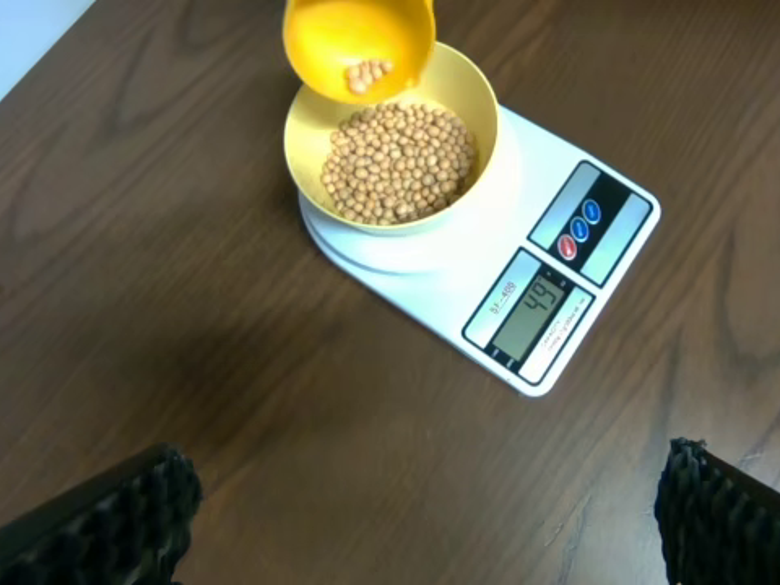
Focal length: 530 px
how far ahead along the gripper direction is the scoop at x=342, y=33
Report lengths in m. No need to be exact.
approximately 0.20 m

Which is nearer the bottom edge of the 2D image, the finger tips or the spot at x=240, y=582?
the spot at x=240, y=582

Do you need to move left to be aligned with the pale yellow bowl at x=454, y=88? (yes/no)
no

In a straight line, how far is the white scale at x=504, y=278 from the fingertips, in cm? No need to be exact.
approximately 23 cm

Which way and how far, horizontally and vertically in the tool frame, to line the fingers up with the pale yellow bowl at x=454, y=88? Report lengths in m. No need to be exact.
right: 0.01 m, then up: 0.04 m

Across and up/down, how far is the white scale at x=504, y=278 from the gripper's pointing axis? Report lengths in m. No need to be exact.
right: 0.04 m, then down: 0.06 m

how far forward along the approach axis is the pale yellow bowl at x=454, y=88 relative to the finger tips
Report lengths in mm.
approximately 265 mm

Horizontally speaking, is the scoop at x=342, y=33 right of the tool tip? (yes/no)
no

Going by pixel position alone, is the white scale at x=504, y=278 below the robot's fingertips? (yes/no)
no

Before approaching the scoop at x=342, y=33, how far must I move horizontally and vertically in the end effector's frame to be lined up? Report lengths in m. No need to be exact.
left: 0.04 m, then up: 0.07 m

